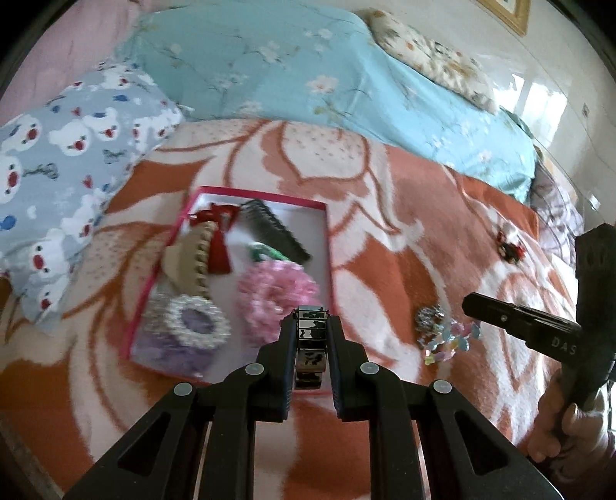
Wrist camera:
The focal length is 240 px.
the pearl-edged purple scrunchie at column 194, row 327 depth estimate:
221 mm
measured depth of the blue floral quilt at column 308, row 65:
407 mm
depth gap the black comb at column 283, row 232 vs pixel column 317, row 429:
163 mm
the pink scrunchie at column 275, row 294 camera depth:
255 mm
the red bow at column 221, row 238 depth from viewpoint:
304 mm
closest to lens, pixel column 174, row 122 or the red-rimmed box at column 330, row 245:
the red-rimmed box at column 330, row 245
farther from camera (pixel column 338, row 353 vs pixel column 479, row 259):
pixel column 479, row 259
